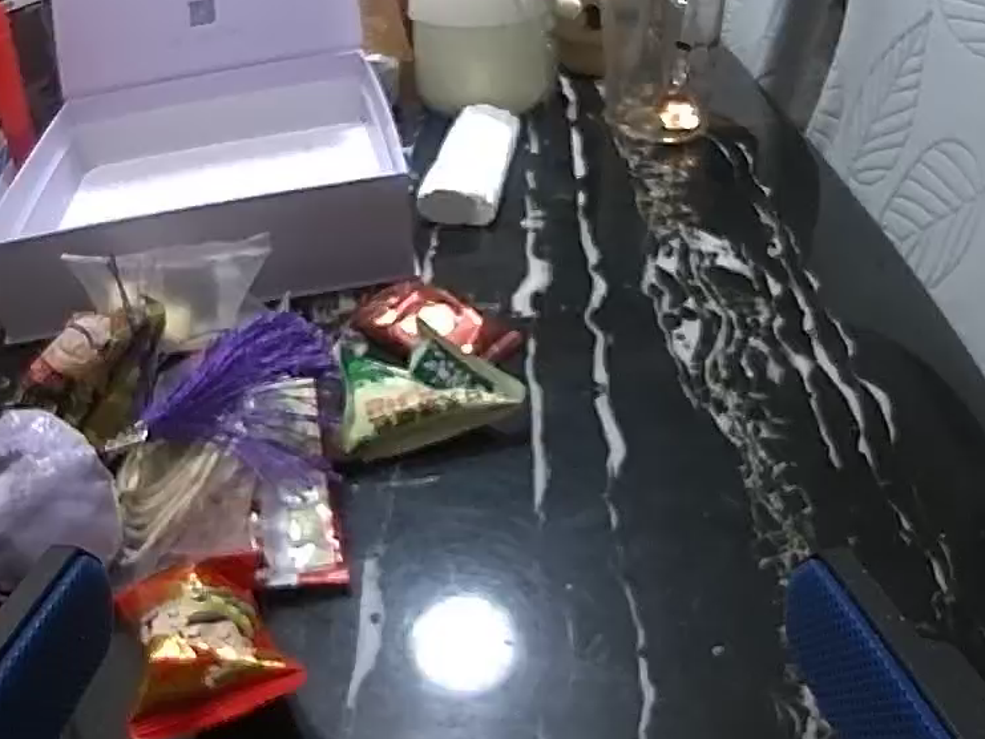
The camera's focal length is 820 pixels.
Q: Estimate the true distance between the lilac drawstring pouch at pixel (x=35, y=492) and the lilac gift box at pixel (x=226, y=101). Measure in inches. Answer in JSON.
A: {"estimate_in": 14.9}
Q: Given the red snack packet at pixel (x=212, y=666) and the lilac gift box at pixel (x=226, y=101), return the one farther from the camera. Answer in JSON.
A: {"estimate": "lilac gift box"}
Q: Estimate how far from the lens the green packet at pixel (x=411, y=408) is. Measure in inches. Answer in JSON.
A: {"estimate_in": 11.9}
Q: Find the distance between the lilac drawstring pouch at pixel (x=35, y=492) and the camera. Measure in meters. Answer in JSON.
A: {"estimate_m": 0.242}
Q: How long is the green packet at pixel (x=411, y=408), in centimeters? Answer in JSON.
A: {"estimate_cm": 6.4}
